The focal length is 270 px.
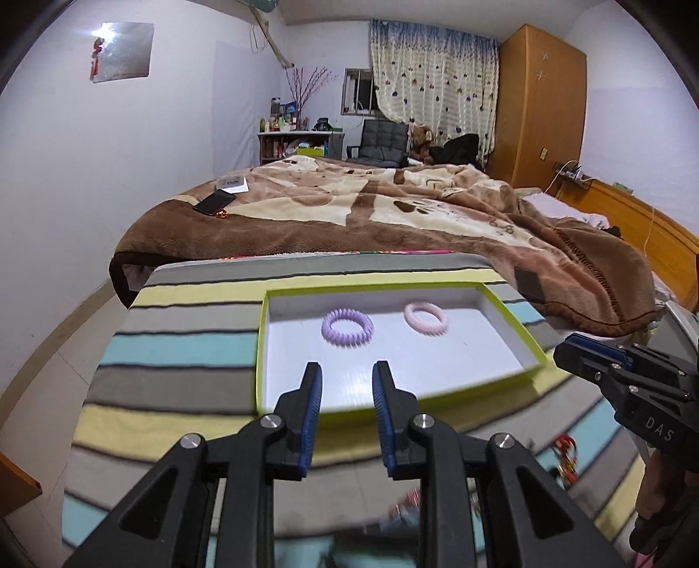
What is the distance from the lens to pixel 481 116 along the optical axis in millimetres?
1861

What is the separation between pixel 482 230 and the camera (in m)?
0.77

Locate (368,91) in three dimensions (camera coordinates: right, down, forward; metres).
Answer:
(0.228, -2.084, 2.076)

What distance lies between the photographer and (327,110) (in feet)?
7.36

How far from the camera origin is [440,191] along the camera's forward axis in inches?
41.46

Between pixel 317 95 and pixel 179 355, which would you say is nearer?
pixel 179 355

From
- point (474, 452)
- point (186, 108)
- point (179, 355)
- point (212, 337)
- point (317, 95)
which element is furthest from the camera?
point (317, 95)

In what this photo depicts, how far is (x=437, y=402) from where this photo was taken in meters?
0.20

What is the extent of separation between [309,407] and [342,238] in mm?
552

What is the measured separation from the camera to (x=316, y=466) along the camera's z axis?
0.17 m

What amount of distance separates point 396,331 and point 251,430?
23.5cm

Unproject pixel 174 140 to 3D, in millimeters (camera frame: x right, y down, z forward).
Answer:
(-1082, -1014, 1218)

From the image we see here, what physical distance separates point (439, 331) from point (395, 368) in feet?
0.26

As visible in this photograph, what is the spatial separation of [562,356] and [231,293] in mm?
353

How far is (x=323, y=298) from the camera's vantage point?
30.0 cm

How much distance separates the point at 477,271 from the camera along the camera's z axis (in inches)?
16.69

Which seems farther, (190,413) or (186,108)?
(186,108)

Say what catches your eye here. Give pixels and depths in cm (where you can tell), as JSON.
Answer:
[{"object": "green-rimmed tray", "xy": [262, 345], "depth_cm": 22.4}, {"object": "striped cloth", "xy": [175, 350], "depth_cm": 23.8}, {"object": "pink coil bracelet", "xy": [426, 319]}, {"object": "lilac coil bracelet", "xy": [347, 328]}]
